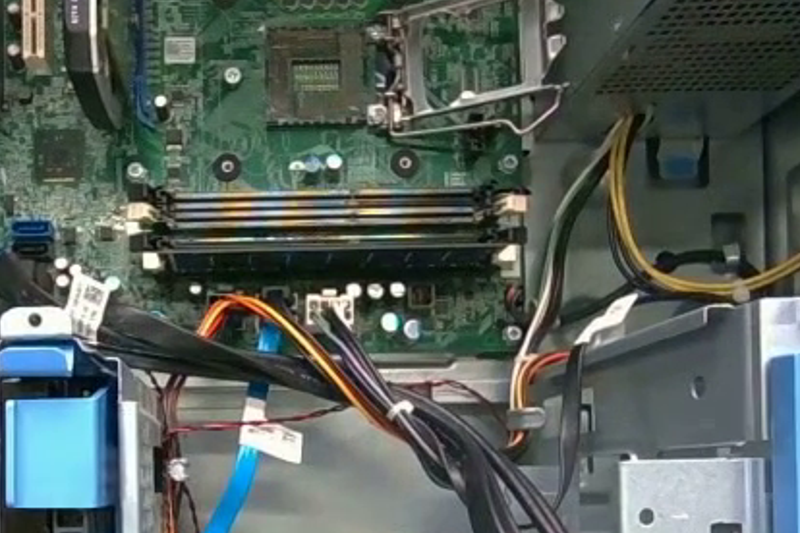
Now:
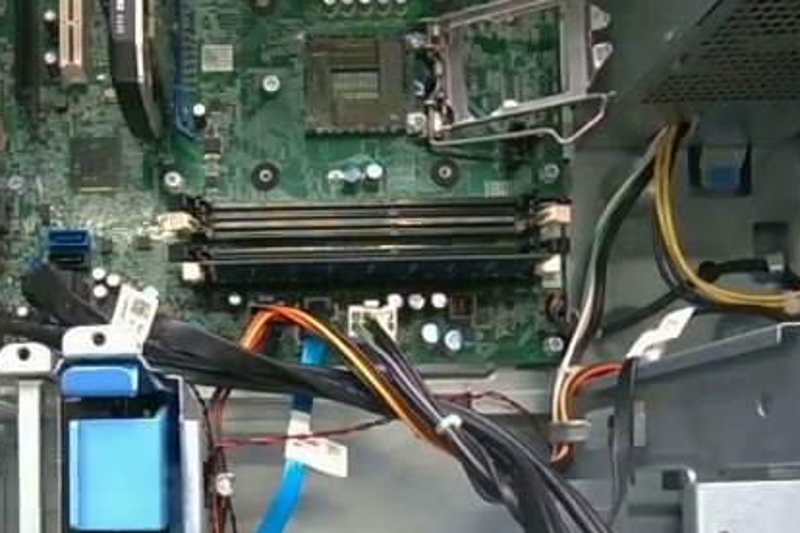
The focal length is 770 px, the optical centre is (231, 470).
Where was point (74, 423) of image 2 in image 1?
[10, 403]
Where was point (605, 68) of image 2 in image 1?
[559, 59]
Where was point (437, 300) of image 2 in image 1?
[396, 289]
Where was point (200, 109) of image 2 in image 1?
[161, 100]
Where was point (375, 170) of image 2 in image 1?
[336, 161]
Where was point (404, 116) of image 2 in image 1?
[365, 108]
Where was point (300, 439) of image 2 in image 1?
[255, 425]
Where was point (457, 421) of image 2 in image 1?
[408, 407]
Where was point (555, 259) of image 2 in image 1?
[511, 249]
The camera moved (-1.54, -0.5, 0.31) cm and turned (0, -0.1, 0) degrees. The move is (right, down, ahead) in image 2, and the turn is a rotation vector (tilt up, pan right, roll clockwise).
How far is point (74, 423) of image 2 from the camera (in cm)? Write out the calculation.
Same point in image 1: (10, 403)
Lens distortion: small
Corrected for the turn = (10, 403) rotated by (0, 0.1, 0) degrees = (11, 403)
Parallax in x = 11 - 74 = -63 px
Pixels from centre = 11 - 231 = -220 px
Depth = (focal length × move right - pixels from centre × move ahead) / parallax = (770 × (-1.54) - (-220) × 0.31) / (-63) = (-1185.8 - (-68.2)) / (-63) = -1117.6 / (-63) = 17.7 cm
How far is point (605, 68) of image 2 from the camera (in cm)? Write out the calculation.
Same point in image 1: (559, 59)
Lens distortion: small
Corrected for the turn = (559, 59) rotated by (0, 0.1, 0) degrees = (561, 59)
Parallax in x = 561 - 605 = -44 px
Pixels from centre = 561 - 231 = 330 px
Depth = (focal length × move right - pixels from centre × move ahead) / parallax = (770 × (-1.54) - 330 × 0.31) / (-44) = (-1185.8 - 102.3) / (-44) = -1288.1 / (-44) = 29.3 cm
